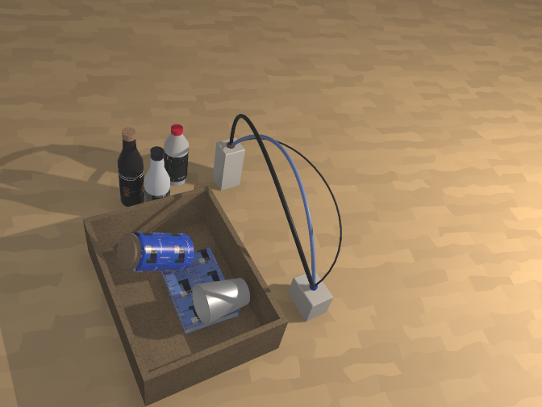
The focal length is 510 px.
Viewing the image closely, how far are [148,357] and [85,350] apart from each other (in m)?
0.13

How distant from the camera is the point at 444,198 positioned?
5.042 feet

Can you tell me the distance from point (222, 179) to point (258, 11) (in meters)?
1.02

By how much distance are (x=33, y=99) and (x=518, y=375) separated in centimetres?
149.9

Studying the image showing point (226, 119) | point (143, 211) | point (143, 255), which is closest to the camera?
point (143, 255)

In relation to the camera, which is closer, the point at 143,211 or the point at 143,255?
the point at 143,255

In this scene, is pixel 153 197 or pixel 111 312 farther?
pixel 153 197

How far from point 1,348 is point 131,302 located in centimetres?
26.4

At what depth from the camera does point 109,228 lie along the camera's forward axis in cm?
117.6

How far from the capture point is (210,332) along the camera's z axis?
1126 millimetres

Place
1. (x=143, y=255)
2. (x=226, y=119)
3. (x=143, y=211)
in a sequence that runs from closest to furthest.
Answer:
(x=143, y=255)
(x=143, y=211)
(x=226, y=119)

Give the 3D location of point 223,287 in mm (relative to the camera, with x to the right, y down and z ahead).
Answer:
(-101, 179, 1093)

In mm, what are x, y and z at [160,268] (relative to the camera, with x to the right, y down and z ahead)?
(-240, 140, 1111)

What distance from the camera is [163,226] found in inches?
49.80

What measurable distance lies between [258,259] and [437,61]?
1270mm

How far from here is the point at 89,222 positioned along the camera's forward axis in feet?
3.69

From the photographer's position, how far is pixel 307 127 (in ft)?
5.42

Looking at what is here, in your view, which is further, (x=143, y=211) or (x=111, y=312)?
(x=143, y=211)

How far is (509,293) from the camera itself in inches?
52.56

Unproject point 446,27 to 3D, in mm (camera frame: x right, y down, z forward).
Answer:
(780, -784, 2278)

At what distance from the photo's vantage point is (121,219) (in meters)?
1.17

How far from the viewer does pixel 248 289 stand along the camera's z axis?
1120mm

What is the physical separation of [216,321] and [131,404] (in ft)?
0.79
